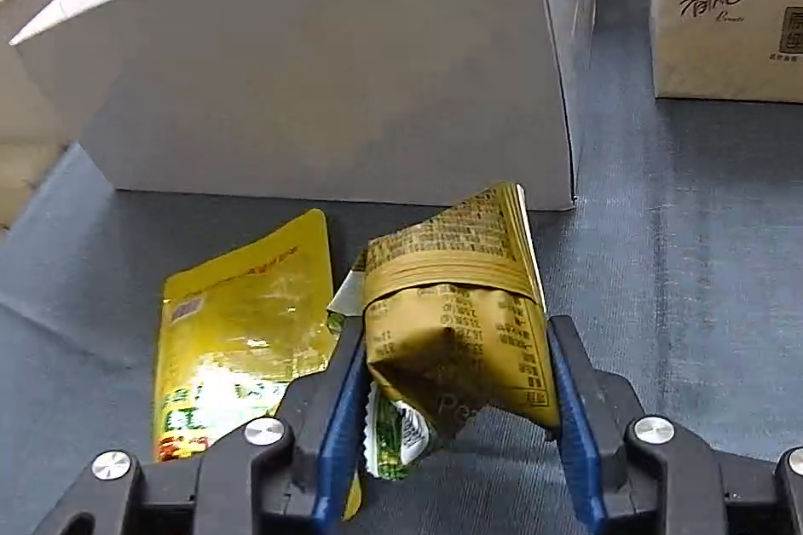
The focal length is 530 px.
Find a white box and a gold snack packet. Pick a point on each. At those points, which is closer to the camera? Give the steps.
White box: at (400, 55), depth: about 16.0 cm
Gold snack packet: at (456, 340), depth: about 9.6 cm
Comparison: 9.6 < 16.0
Closer to the camera: gold snack packet
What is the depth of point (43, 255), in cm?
26.7
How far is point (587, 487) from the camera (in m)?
0.072
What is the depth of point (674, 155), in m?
0.204
